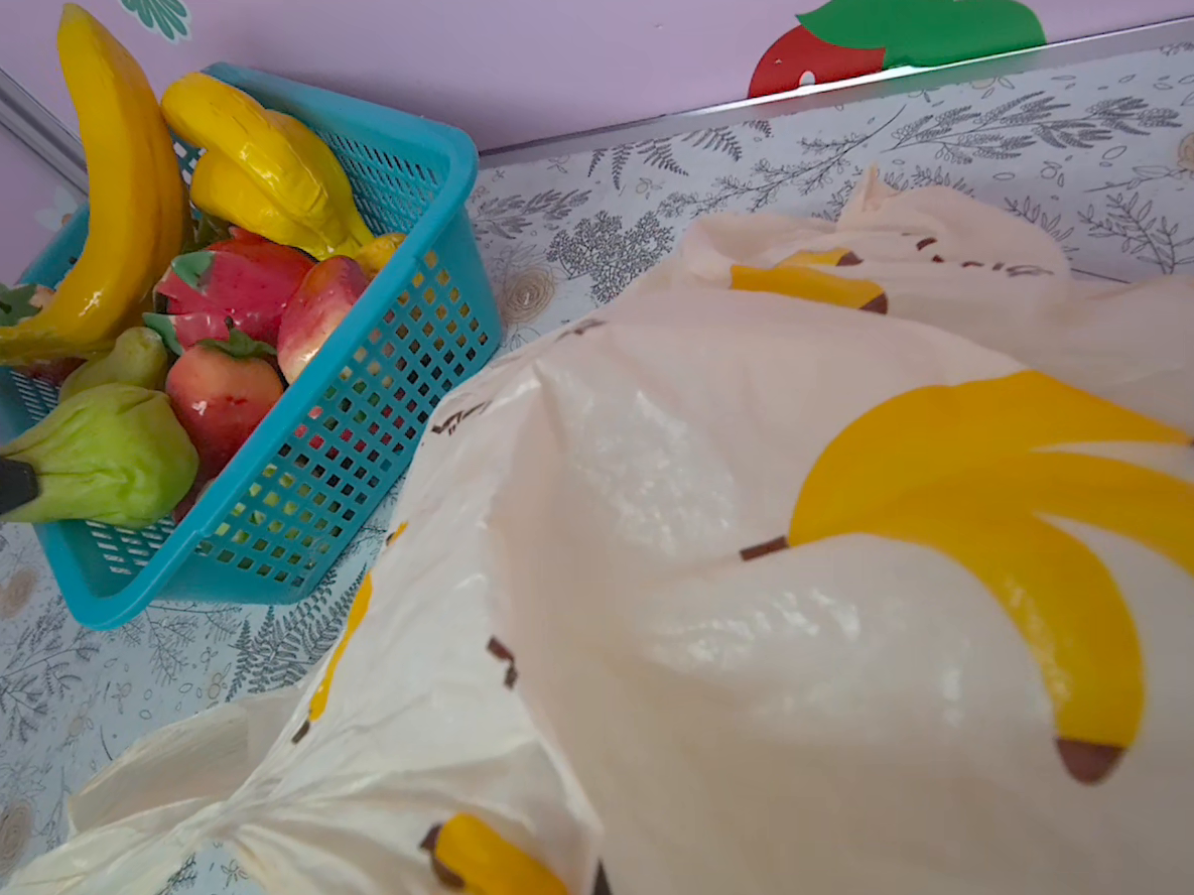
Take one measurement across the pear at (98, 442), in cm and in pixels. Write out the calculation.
Real size ≈ 6.4 cm
Edges: (94, 519), (102, 384)
Apparent size = √((102 − 94)² + (519 − 384)²) = 135 px
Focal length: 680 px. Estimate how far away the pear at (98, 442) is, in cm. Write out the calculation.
Distance from the camera = focal length × real size / apparent size = 680 × 6.4 / 135 = 32.2 cm
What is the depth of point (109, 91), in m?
0.38
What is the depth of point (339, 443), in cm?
32.3
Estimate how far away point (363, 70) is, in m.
0.49
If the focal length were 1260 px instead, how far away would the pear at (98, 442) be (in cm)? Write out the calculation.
Distance from the camera = focal length × real size / apparent size = 1260 × 6.4 / 135 = 59.7 cm
